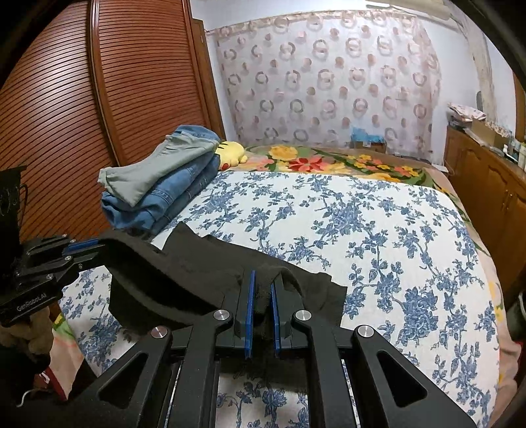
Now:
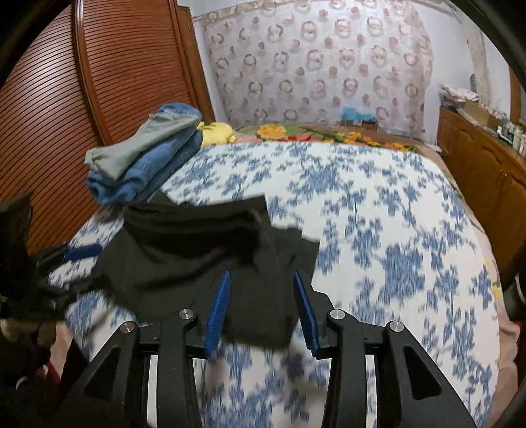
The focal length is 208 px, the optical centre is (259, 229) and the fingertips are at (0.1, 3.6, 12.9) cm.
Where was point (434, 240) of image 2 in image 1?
[448, 280]
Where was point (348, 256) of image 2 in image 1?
[372, 299]
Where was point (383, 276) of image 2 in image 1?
[402, 318]
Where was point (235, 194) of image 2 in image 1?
[260, 231]
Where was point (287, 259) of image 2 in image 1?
[317, 305]
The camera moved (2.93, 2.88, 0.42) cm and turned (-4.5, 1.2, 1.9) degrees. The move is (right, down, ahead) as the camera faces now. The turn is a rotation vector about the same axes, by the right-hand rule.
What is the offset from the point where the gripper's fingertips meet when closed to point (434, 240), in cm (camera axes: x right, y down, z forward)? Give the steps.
In image 1: (448, 280)
Lens distortion: too large to triangulate
Depth ≈ 17.1 cm
Right of the camera ≈ 19.7 cm
Down from the camera ≈ 1.2 cm
From the fingertips = (right, down, depth) - fingertips = (19.7, 1.2, 17.1) - (0.1, 3.6, 12.9) = (19.6, -2.4, 4.2) cm
Between the fingers? no
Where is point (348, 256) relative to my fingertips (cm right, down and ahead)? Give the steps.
In image 1: (372, 299)
Lens distortion: too large to triangulate
Depth ≈ 18.5 cm
Right of the camera ≈ 8.5 cm
Down from the camera ≈ 2.6 cm
From the fingertips = (right, down, depth) - fingertips = (8.5, 2.6, 18.5) - (0.1, 3.6, 12.9) = (8.4, -1.0, 5.6) cm
Between the fingers? no
